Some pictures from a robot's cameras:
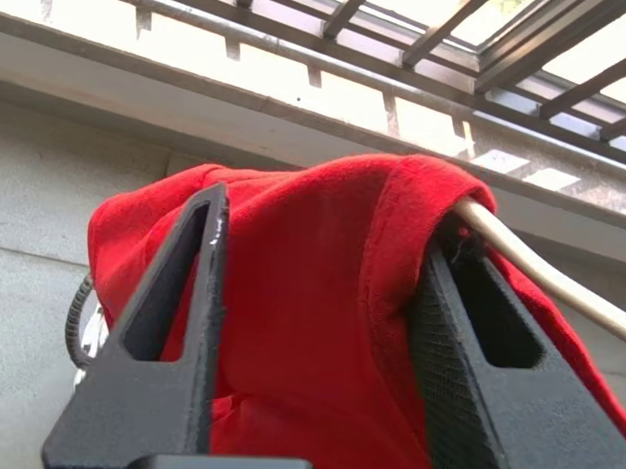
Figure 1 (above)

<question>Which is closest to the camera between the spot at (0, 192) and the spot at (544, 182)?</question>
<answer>The spot at (0, 192).</answer>
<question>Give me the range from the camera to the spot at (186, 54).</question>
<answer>74.4 cm.</answer>
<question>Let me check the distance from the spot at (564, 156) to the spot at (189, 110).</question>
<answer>66.6 cm.</answer>
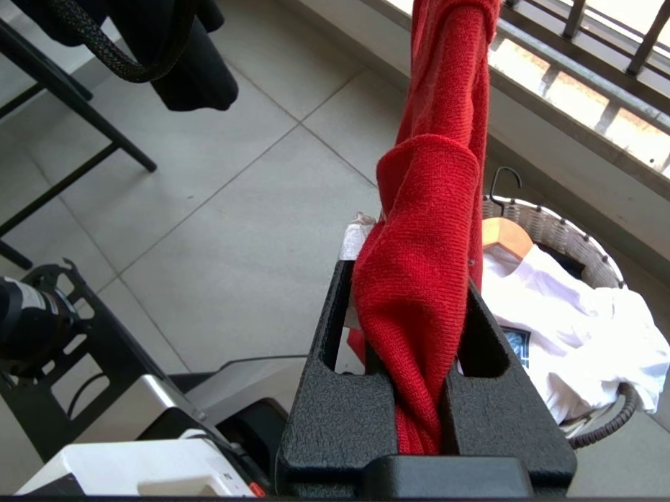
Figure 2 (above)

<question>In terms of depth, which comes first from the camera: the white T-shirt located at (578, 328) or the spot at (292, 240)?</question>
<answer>The white T-shirt located at (578, 328).</answer>
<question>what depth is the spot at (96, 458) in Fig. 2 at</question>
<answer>31.9 cm.</answer>
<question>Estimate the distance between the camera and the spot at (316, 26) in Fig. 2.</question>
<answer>129.6 cm.</answer>
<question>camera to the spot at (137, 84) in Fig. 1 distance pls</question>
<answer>73.8 cm.</answer>
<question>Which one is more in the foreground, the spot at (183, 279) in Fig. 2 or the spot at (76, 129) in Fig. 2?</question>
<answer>The spot at (183, 279) in Fig. 2.</answer>
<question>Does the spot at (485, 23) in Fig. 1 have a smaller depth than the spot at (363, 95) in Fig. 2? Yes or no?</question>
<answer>Yes.</answer>
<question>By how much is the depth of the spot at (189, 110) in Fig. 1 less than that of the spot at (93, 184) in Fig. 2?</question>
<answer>48.8 cm.</answer>
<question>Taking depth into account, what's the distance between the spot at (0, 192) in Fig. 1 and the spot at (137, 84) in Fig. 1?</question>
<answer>27.3 cm.</answer>
